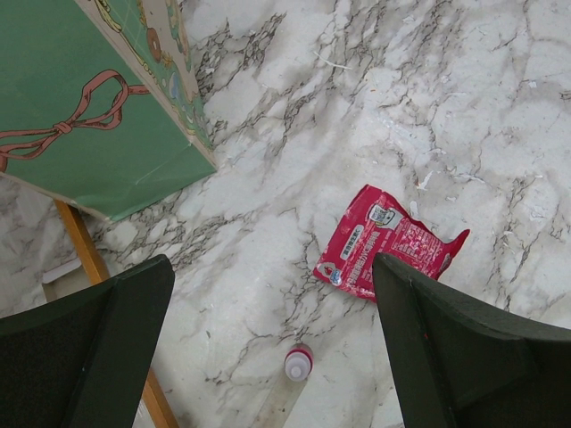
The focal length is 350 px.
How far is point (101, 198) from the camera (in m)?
0.27
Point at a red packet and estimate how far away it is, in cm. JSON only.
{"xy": [376, 225], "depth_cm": 28.1}
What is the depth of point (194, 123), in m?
0.28
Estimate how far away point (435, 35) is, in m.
0.32
